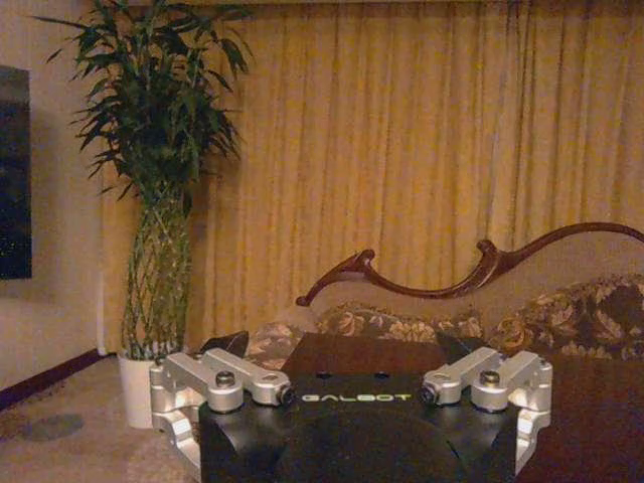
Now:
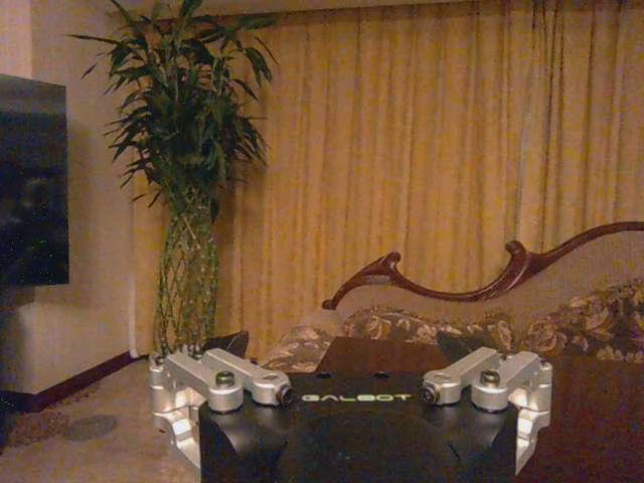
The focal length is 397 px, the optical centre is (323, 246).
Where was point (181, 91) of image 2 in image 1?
[153, 80]
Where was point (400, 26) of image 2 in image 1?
[378, 24]
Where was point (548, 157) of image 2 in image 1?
[519, 158]
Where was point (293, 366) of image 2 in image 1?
[264, 363]
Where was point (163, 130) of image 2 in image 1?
[133, 120]
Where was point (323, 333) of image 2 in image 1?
[296, 330]
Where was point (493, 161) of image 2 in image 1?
[467, 161]
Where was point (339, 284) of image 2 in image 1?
[313, 280]
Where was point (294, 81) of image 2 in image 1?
[270, 74]
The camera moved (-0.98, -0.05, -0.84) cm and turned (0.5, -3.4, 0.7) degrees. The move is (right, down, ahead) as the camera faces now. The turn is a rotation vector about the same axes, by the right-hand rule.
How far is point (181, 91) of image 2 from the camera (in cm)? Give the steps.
In image 1: (153, 80)
Lens distortion: small
Without the rotation = (153, 80) rotated by (-0.5, 3.4, -0.7) degrees = (179, 90)
Shift in x = 179 − 181 = -2 px, too small to triangulate
Depth ≈ 182.3 cm
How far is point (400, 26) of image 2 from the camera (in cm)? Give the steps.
In image 1: (378, 24)
Lens distortion: small
Without the rotation = (378, 24) rotated by (-0.5, 3.4, -0.7) degrees = (399, 26)
Shift in x = 399 − 400 = -1 px, too small to triangulate
Depth ≈ 238.1 cm
